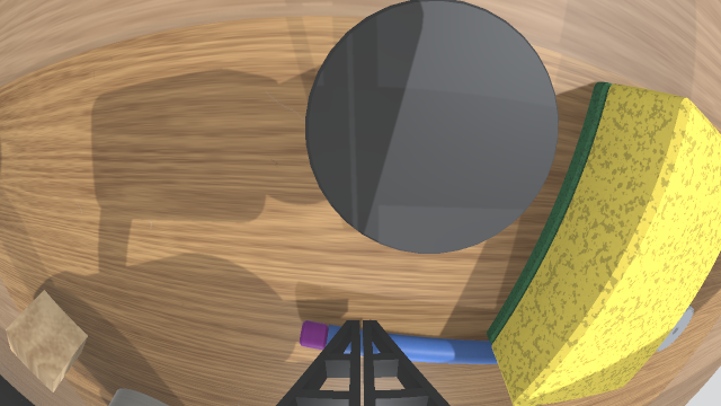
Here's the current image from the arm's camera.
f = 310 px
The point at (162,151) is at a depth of 7.9cm.
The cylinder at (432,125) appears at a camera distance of 3.4cm.
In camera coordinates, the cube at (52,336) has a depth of 10.0cm.
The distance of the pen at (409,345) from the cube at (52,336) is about 19.8cm.
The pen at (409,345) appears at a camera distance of 9.8cm.
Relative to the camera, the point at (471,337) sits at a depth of 10.7cm.
